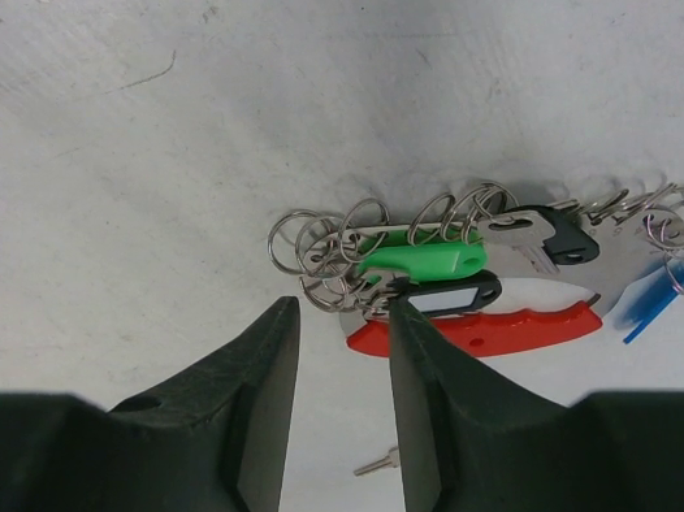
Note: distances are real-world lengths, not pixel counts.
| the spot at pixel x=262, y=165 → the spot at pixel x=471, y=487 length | 5.0 inches |
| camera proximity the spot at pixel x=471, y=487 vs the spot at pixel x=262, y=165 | The spot at pixel x=471, y=487 |
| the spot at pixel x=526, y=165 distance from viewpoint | 6.8 inches |
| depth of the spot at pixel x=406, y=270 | 7.6 inches |
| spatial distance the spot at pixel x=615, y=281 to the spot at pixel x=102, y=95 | 8.2 inches |
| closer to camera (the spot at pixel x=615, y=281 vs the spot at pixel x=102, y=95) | The spot at pixel x=102, y=95 |
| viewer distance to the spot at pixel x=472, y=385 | 3.1 inches |
